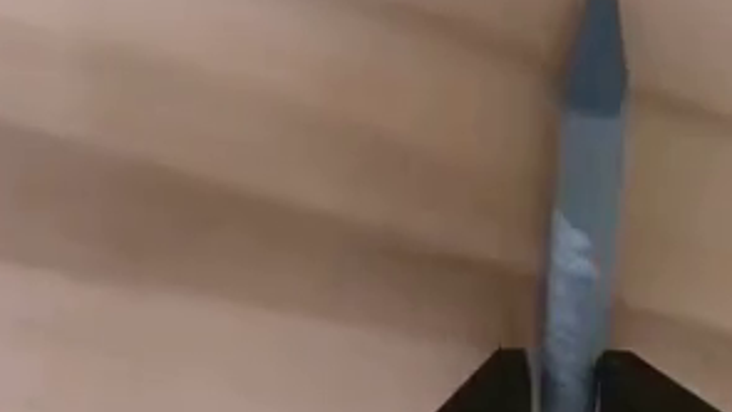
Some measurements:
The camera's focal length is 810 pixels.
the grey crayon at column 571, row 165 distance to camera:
9.5 cm
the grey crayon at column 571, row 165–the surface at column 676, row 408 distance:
3.1 cm
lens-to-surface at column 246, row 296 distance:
11.2 cm
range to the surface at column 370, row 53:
9.7 cm
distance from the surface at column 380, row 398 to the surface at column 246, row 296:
2.4 cm
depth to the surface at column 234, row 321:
11.3 cm
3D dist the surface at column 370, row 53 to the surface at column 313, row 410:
5.2 cm
